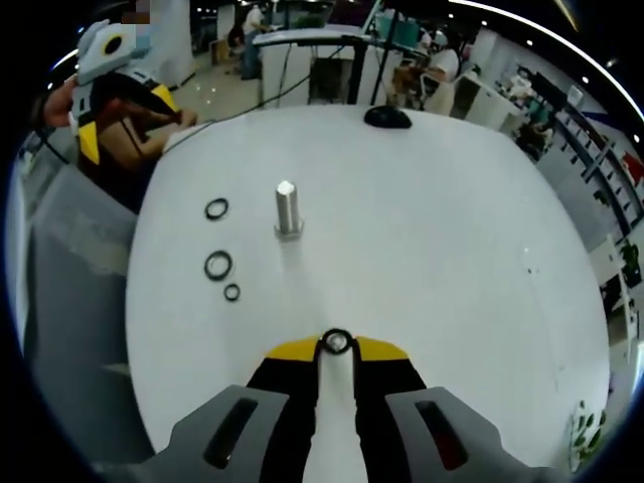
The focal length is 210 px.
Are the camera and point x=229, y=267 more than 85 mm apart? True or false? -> True.
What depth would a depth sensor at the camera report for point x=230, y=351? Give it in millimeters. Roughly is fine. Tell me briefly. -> Roughly 165 mm.
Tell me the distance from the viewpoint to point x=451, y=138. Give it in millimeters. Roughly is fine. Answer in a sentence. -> That's 413 mm.
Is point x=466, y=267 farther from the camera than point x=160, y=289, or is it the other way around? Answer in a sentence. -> Point x=466, y=267 is more distant.
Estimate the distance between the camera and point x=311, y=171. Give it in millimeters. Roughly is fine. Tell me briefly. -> 288 mm from the camera.
